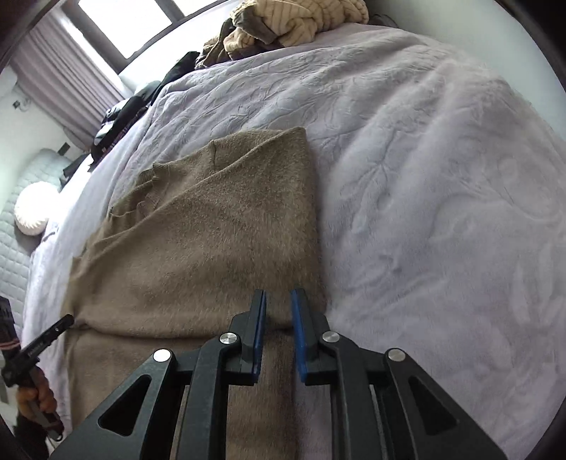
the surface at (228, 144) depth estimate - 20.3 cm.
direct distance the surface at (405, 88)–the sweater at (212, 241) - 22.7 cm.
the sweater at (212, 241) range from camera - 15.7 cm.
